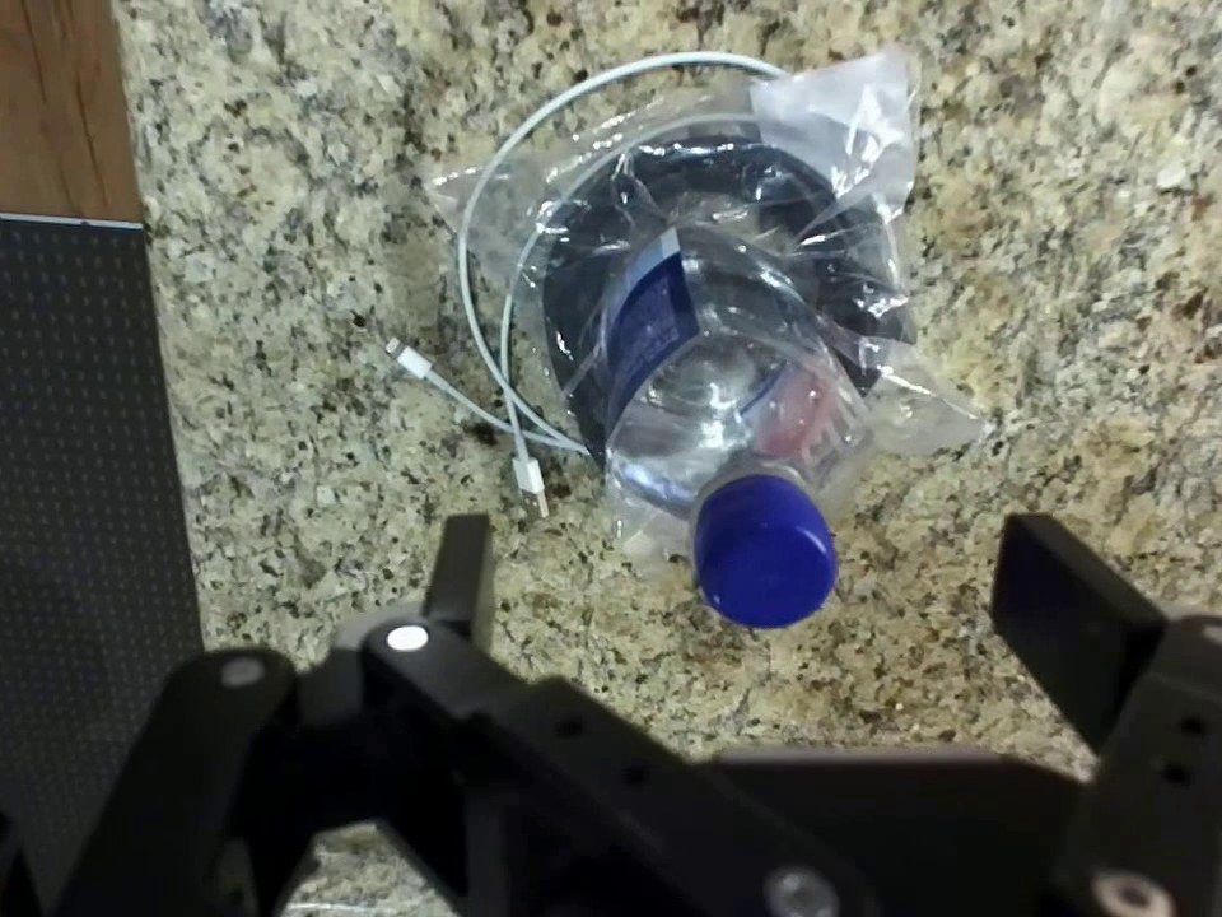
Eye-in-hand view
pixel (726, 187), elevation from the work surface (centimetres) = 2.8
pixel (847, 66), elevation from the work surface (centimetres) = 1.5
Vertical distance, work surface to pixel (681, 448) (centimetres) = 12.5
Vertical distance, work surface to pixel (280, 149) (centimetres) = 0.0
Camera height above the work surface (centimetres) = 34.5
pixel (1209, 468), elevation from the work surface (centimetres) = 0.0
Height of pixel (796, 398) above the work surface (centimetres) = 12.0
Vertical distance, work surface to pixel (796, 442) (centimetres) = 12.3
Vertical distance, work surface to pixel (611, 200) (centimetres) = 3.1
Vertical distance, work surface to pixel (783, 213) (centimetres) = 2.9
